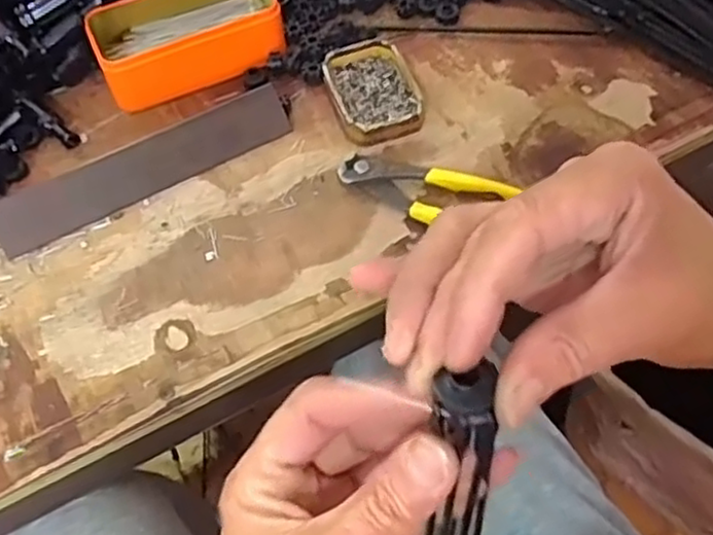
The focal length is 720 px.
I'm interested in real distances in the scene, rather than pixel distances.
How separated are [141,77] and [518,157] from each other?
0.286 meters

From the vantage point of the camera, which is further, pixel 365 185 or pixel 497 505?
pixel 365 185

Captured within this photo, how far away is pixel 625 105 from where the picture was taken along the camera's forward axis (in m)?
0.530

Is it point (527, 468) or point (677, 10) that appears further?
point (677, 10)

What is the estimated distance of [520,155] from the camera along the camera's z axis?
511 millimetres

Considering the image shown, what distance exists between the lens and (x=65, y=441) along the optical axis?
41.5cm

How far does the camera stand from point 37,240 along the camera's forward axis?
1.611ft

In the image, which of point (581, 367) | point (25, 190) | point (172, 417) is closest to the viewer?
point (581, 367)

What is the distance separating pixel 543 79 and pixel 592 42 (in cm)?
5.2

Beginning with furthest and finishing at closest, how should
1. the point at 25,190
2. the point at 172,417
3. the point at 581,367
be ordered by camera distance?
1. the point at 25,190
2. the point at 172,417
3. the point at 581,367

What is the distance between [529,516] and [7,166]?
0.427 metres

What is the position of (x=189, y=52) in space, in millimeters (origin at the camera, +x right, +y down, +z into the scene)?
(-127, -163, 541)

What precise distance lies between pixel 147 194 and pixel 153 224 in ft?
0.092

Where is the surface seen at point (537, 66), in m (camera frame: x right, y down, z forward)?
(0.140, -0.156, 0.555)

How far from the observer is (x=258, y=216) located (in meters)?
0.495

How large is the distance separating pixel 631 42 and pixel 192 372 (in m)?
0.406

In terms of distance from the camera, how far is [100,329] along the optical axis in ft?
1.484

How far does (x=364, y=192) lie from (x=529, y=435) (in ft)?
0.638

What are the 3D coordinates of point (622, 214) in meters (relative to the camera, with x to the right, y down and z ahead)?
(0.081, -0.016, 0.219)

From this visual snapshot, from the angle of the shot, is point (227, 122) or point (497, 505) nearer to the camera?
point (497, 505)

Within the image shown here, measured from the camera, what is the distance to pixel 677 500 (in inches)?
30.37

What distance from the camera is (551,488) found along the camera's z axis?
46.1 centimetres

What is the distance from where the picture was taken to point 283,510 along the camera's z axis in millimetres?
240
